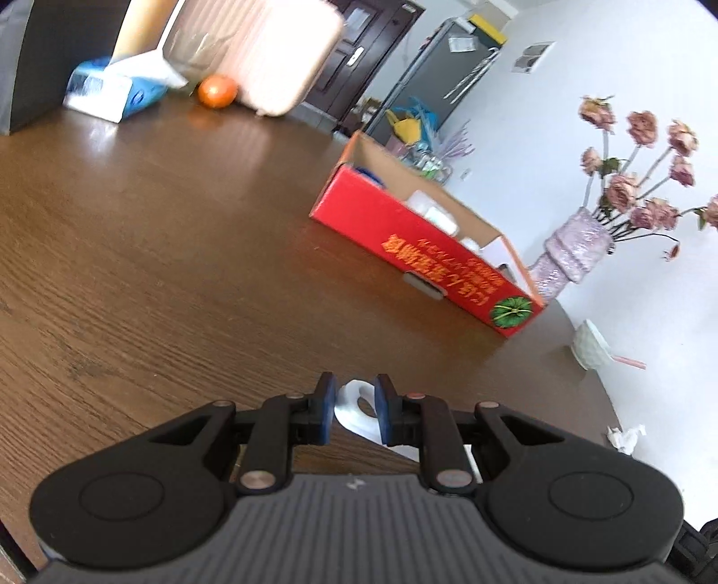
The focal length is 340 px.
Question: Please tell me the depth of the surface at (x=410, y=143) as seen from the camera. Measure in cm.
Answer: 236.1 cm.

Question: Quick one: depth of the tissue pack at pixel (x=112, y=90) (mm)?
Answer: 245 mm.

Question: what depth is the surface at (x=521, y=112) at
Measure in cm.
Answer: 156.9 cm.

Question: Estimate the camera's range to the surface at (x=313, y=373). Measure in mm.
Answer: 218 mm.

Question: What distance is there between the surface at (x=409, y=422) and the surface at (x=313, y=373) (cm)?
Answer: 13.0 cm.

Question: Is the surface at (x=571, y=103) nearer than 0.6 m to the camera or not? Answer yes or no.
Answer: No.

